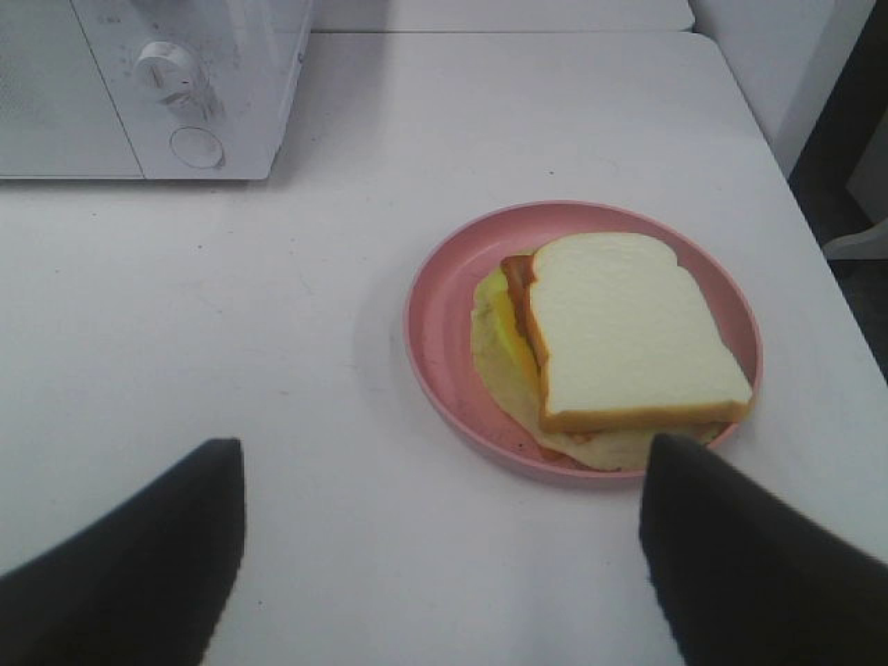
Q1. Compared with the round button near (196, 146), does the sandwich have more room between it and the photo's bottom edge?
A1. no

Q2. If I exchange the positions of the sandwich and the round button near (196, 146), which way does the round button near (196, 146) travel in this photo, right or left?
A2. right

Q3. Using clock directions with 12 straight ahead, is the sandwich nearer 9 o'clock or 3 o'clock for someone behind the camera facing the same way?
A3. 3 o'clock

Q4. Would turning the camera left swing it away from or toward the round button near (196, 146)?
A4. toward

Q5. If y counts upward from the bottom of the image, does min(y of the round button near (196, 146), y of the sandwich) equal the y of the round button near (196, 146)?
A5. no

